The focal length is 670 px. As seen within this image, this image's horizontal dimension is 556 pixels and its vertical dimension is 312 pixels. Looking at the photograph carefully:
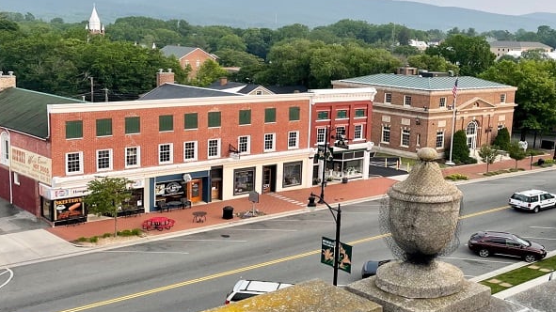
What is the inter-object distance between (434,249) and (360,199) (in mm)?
42449

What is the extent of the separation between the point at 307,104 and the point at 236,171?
799cm

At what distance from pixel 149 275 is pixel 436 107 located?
41204 millimetres

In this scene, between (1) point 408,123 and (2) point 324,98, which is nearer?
(2) point 324,98

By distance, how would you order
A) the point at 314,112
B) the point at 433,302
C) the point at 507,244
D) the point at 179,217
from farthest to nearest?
the point at 314,112, the point at 179,217, the point at 507,244, the point at 433,302

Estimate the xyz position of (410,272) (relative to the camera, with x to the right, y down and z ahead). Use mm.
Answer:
(1202, 1053, 6006)

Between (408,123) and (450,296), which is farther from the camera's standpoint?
(408,123)

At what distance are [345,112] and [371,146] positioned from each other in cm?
388

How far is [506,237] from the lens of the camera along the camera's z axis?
34.2 meters

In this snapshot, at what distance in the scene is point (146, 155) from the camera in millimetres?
42754

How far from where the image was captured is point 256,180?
159 feet

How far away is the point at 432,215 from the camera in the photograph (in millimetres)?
5824

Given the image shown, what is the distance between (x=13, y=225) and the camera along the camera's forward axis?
129ft

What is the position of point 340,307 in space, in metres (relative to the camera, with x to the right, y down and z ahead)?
(0.52, 1.27, 5.57)

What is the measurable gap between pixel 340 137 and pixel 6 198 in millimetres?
24150

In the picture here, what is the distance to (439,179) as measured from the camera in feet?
19.5

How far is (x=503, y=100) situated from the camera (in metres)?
72.6

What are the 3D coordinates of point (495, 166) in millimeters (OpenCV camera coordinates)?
(20874, 1039, 63332)

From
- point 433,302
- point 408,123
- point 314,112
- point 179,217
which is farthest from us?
point 408,123

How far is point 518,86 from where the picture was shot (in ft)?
252

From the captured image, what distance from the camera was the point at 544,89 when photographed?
74.9 meters

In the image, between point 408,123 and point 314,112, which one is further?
point 408,123

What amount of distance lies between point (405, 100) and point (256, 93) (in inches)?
604
